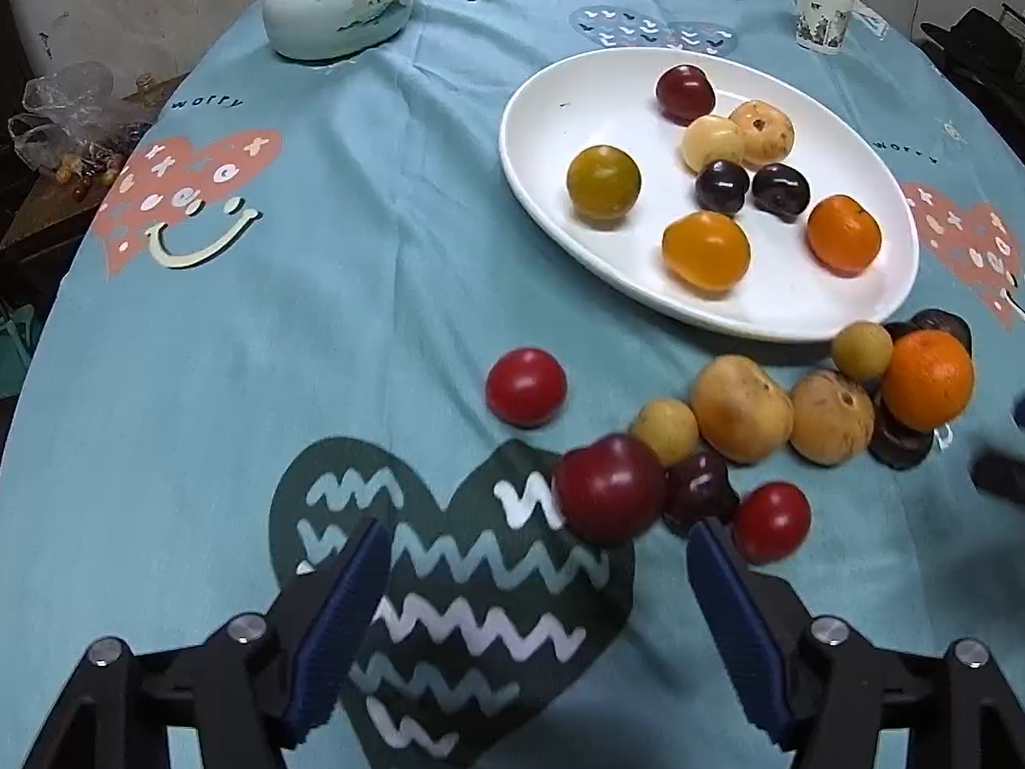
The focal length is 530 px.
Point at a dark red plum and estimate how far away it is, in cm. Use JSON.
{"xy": [610, 490], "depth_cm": 17.2}
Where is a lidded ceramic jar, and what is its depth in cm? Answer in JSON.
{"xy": [335, 2], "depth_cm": 31.7}
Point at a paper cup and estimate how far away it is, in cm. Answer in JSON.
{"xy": [824, 11], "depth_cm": 38.9}
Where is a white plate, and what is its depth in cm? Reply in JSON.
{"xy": [545, 125], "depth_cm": 29.4}
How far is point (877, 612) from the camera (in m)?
0.177
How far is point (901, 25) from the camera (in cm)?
89.1
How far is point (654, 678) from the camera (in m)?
0.165
